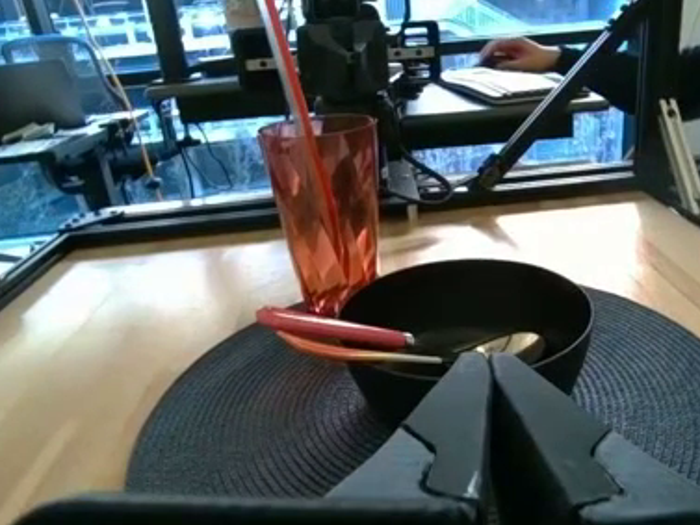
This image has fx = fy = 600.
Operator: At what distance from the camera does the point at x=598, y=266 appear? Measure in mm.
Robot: It's 533 millimeters away.
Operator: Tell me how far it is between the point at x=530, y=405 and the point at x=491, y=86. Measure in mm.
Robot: Approximately 1048 millimeters.
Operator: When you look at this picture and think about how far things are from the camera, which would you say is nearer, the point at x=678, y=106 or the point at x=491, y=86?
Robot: The closer one is the point at x=678, y=106.
